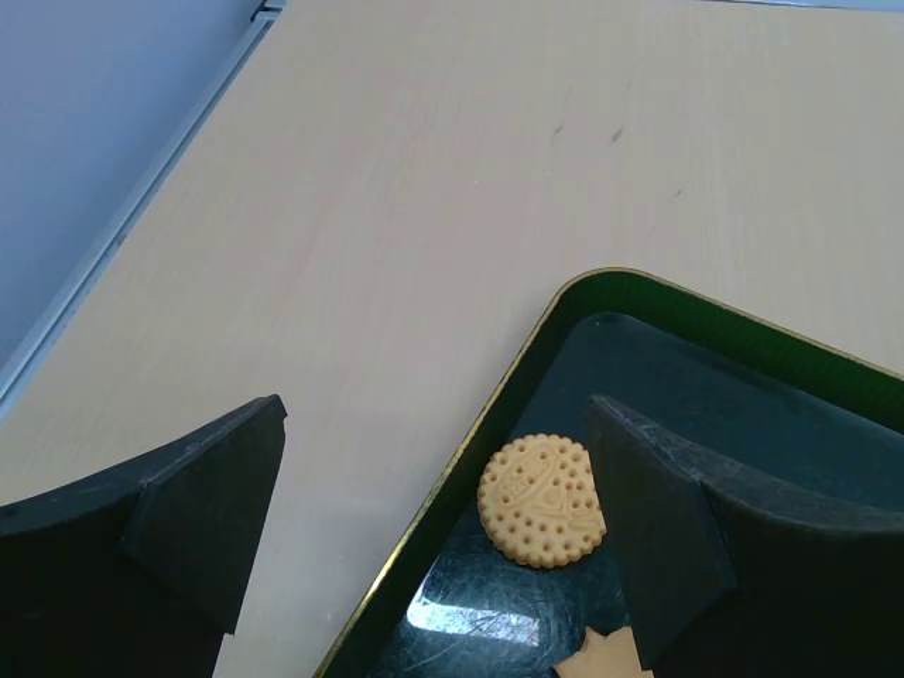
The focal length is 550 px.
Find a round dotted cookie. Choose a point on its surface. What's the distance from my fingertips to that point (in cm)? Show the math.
Where the fingertips would meet: at (434, 407), depth ≈ 14.9 cm
Round dotted cookie: at (544, 499), depth ≈ 19.6 cm
Forward = object depth - fingertip depth = 19.6 - 14.9 = 4.7 cm
Right of the fingertips ≈ 3.7 cm
Down from the fingertips ≈ 3.8 cm
Straight-line distance = √(forward² + right² + down²) = √(4.7² + 3.7² + 3.8²) = 7.1 cm
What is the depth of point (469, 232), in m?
0.285
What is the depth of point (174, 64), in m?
0.371
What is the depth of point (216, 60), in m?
0.410
